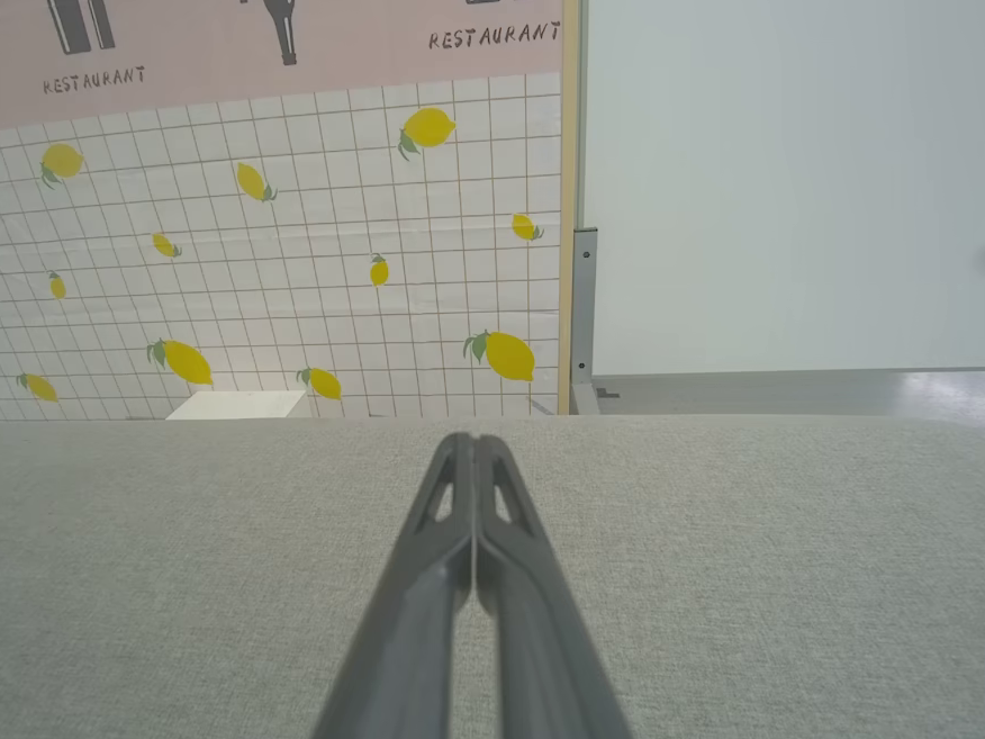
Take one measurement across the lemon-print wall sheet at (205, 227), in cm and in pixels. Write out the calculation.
True size ≈ 46.3 cm
Opposite edges: (196, 104), (218, 388)
Apparent size = sqrt((218 - 196)^2 + (388 - 104)^2) = 285 px
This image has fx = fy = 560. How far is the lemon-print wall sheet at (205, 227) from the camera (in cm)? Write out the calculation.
Distance from the camera = focal length * true size / apparent size = 560 * 46.3 / 285 = 91.0 cm
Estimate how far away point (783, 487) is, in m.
0.332
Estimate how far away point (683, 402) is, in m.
1.083
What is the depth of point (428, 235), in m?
0.839
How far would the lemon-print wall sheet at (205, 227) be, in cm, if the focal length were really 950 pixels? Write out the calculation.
Distance from the camera = focal length * true size / apparent size = 950 * 46.3 / 285 = 154.3 cm
